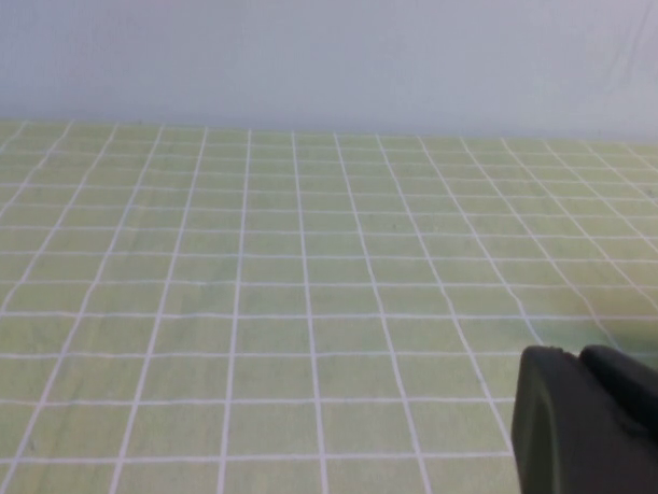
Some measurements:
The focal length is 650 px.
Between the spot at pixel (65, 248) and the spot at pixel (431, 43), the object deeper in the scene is the spot at pixel (431, 43).
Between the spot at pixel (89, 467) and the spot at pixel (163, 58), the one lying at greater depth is the spot at pixel (163, 58).
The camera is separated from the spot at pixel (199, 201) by 600 millimetres.
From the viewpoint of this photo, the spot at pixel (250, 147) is 729 millimetres away.
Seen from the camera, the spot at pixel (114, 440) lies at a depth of 336 millimetres.
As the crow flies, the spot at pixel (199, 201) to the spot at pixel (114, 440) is 300 millimetres.
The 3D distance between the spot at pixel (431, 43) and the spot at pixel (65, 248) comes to 450 millimetres.
